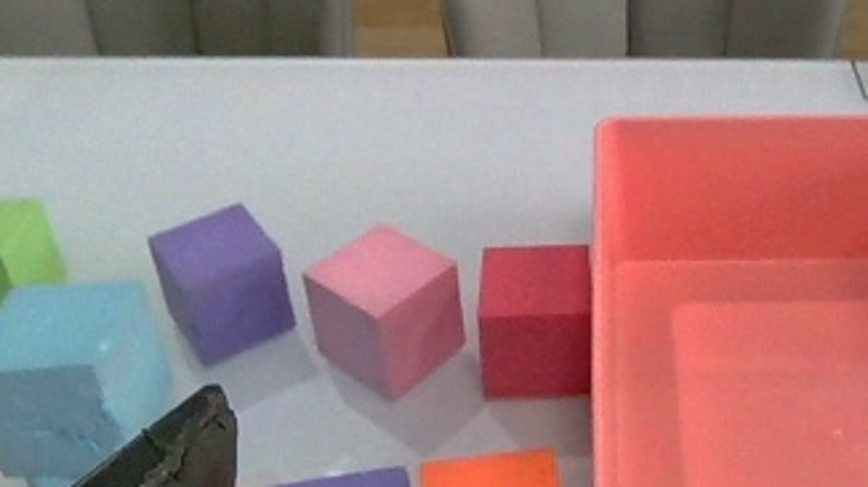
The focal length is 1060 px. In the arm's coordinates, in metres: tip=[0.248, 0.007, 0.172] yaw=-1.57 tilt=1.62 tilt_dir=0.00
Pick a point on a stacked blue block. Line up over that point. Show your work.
Stacked blue block: pixel (65, 376)
Where the gripper would land: below the picture
Error right in the picture ≈ -0.240 m
Error up in the picture ≈ 0.294 m
Picture right, in the arm's axes = (cos(yaw), sin(yaw)) = (cos(-1.57), sin(-1.57)) = (0.001, -1.000)
Picture up, in the arm's axes = (-sin(yaw), cos(yaw)) = (1.000, 0.001)
Move = error right × picture right + error up × picture up = -0.240 × (0.001, -1.000) + 0.294 × (1.000, 0.001) = (0.294, 0.240) m
Target = tip + move = (0.248, 0.007) + (0.294, 0.240) = (0.542, 0.247) m
Length of the move = √(0.294² + 0.240²) = 0.380 m
Lined up to begin with (within 0.02 m)? 0.380 ≥ 0.02, so no
